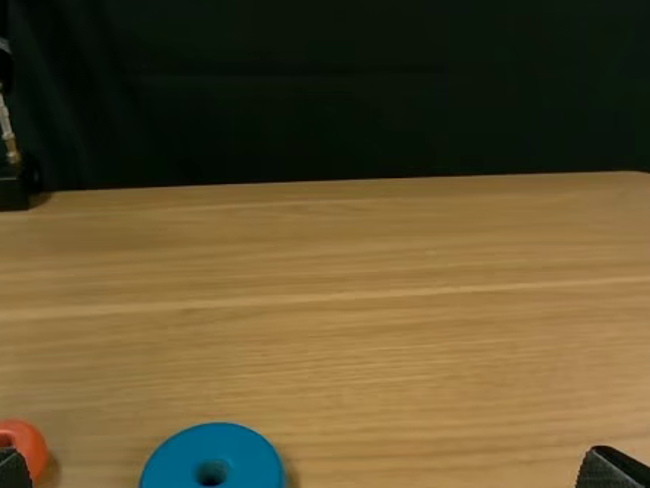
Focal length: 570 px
Can you tell if the spot at pixel x=475, y=279 is more than 8 in away from the camera? (yes/no) -> yes
Is the spot at pixel x=205, y=54 located more distant from the camera compared to the spot at pixel x=389, y=241? (yes/no) -> yes
the camera and the spot at pixel x=434, y=219 more than 10 in apart? (yes/no) -> yes
What's the depth of the spot at pixel x=357, y=76 in this frame? -> 27.1 in
What's the z-distance of the spot at pixel x=8, y=285 from the camera? -> 16.8 in
